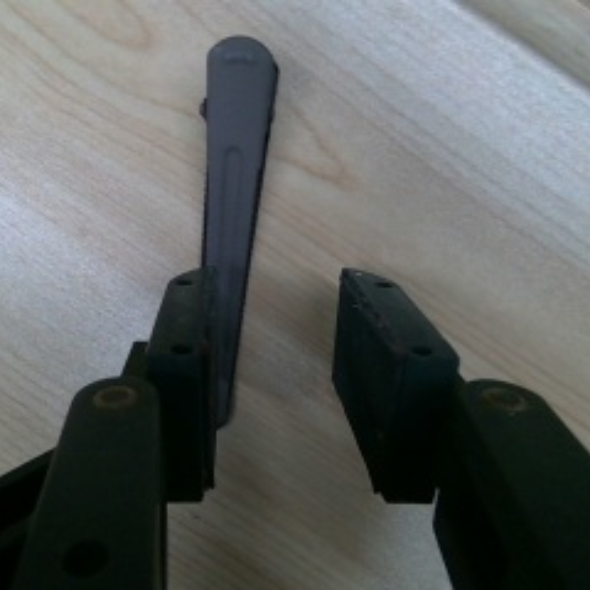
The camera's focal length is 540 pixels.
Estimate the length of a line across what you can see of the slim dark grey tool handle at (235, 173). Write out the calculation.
Real size ≈ 7.7 cm
Edges: (223, 424), (243, 38)
Apparent size = √((243 - 223)² + (424 - 38)²) = 387 px
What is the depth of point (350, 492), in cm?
11.9
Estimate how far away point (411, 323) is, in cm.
7.8
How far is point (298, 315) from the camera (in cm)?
11.4
